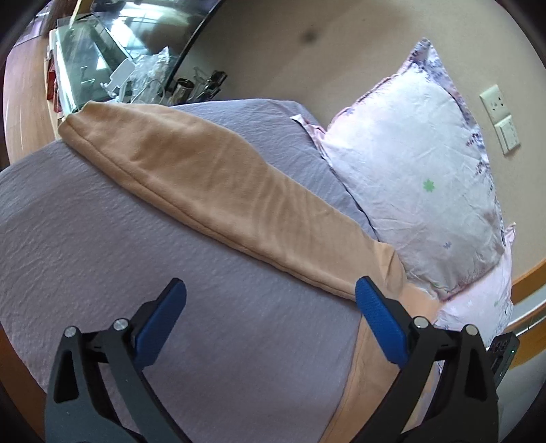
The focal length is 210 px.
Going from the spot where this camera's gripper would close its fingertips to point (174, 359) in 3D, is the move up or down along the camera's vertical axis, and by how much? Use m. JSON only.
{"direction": "down", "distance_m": 0.046}

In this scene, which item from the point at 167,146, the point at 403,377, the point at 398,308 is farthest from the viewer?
the point at 167,146

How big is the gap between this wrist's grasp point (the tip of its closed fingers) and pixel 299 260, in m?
0.066

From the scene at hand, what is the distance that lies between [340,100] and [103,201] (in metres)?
0.494

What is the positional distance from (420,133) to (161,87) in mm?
554

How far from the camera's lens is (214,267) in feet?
0.464

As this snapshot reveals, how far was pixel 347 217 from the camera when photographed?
0.307 meters

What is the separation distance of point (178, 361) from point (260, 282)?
0.289ft

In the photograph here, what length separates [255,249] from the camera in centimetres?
16.6

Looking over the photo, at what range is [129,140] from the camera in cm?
12.3

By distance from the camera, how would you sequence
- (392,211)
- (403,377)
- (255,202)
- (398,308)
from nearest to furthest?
(403,377) < (398,308) < (255,202) < (392,211)

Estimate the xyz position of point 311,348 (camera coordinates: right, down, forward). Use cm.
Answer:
(3.5, 11.3, 16.1)

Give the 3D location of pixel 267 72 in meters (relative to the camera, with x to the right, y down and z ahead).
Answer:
(-0.013, -0.393, 0.449)

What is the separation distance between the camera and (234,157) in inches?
7.30

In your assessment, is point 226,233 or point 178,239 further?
point 226,233

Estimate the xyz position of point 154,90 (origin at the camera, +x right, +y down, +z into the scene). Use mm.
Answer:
(-276, -308, 362)

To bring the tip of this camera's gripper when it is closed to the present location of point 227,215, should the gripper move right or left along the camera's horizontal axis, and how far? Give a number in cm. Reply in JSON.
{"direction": "left", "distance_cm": 3.5}

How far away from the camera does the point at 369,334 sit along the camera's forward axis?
0.711 feet

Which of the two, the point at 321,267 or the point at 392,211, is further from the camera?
the point at 392,211

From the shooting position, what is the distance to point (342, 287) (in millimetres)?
215

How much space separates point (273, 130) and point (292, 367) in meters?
0.287

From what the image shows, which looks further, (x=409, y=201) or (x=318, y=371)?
(x=409, y=201)

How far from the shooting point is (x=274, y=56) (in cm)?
41.7

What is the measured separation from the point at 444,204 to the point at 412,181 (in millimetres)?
88

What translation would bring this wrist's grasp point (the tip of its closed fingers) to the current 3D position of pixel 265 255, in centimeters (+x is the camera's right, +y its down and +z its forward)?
(-0.5, -0.8, 4.0)

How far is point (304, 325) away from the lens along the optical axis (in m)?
0.168

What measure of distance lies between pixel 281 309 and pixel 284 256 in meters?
0.046
